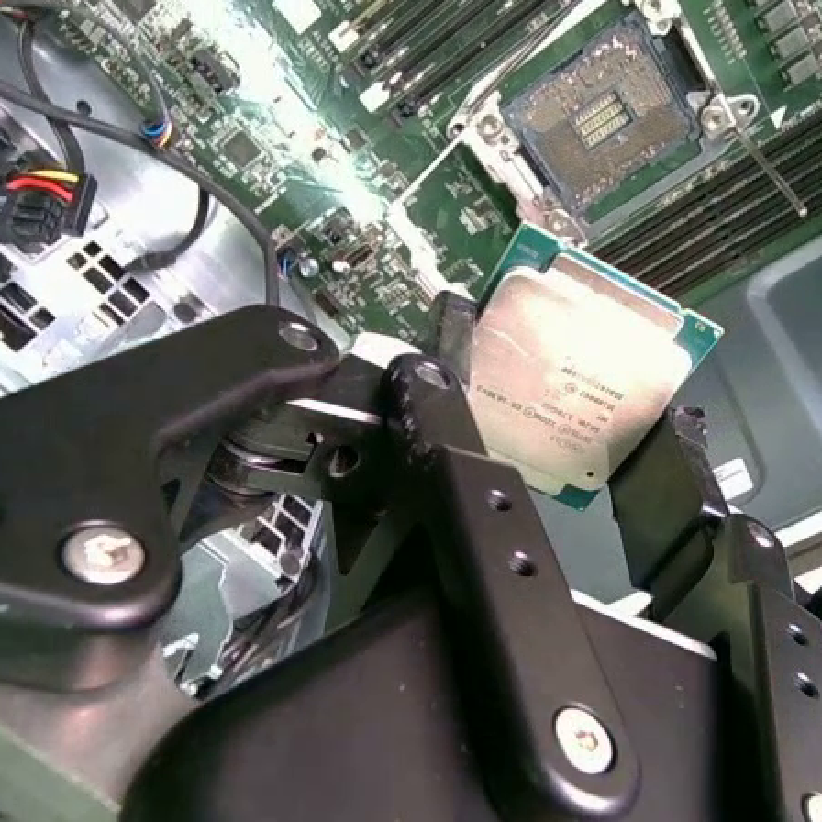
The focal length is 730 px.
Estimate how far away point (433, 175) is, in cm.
29.0
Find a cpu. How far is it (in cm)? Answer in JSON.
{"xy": [588, 377], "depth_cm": 14.4}
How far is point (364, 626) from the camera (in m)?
0.072
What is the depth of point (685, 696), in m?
0.084
